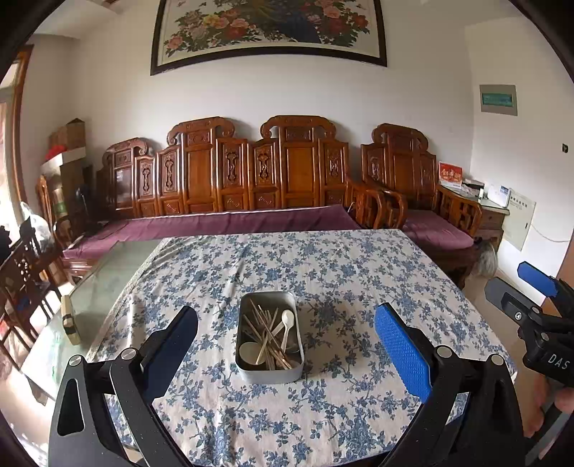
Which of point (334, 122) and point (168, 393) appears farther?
point (334, 122)

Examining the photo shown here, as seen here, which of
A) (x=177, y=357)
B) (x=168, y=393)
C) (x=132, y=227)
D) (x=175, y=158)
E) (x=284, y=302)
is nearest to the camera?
(x=177, y=357)

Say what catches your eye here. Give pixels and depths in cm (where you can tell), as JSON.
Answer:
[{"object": "carved wooden sofa", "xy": [251, 180], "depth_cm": 144.4}, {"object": "white spoon", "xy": [287, 323], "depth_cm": 45.4}, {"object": "table", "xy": [341, 273], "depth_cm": 65.5}, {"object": "rectangular metal tin", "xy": [269, 370]}]

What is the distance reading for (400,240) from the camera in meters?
0.84

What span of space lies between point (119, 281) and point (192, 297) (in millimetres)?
320

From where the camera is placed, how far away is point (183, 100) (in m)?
1.24

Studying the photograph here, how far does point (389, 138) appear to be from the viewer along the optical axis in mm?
1383

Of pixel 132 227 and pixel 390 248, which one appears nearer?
pixel 390 248

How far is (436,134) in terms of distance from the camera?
1380 mm

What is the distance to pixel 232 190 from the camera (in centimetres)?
145.6

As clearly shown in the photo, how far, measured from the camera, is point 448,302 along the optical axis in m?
0.50

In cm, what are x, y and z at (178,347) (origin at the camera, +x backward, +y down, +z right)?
(-8.8, 4.9, -5.1)

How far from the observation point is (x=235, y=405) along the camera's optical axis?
1.000 feet

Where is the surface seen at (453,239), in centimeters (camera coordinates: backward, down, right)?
(-103.1, -3.0, 98.8)

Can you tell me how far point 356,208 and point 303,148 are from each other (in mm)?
542

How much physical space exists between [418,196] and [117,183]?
2.46 meters

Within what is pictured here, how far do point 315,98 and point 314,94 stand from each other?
3.8 cm

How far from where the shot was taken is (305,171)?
144.6 cm
